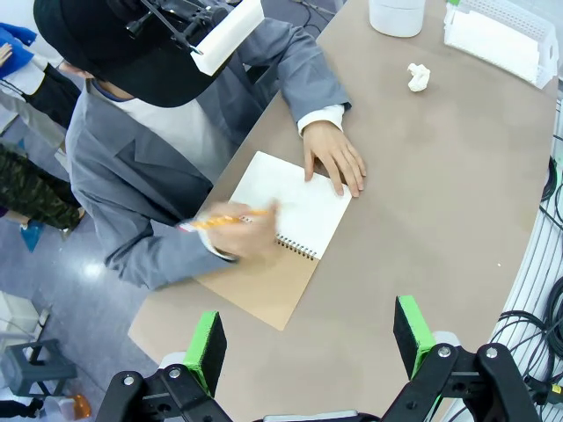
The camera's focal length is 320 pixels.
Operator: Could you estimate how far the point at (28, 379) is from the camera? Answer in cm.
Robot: 120.9
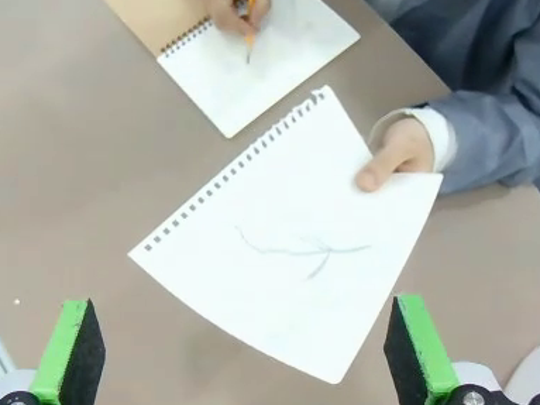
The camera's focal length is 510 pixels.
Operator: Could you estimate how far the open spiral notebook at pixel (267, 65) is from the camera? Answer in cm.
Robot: 58.7
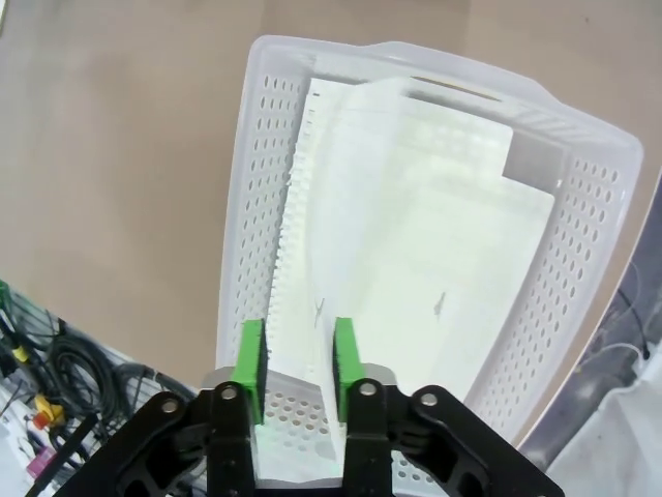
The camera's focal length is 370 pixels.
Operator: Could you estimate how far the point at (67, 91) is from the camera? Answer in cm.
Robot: 27.7
